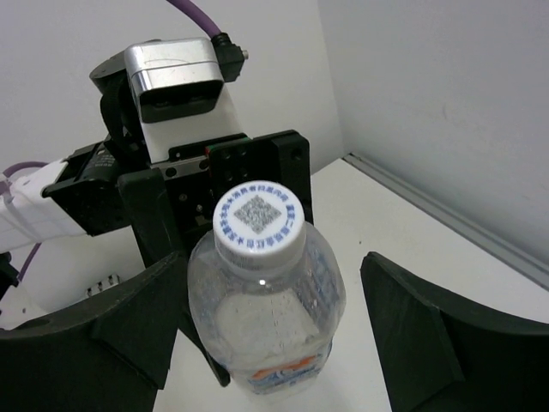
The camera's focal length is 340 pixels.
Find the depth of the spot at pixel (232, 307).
About 12 cm
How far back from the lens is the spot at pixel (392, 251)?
About 71 cm
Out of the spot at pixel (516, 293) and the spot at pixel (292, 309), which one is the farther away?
The spot at pixel (516, 293)
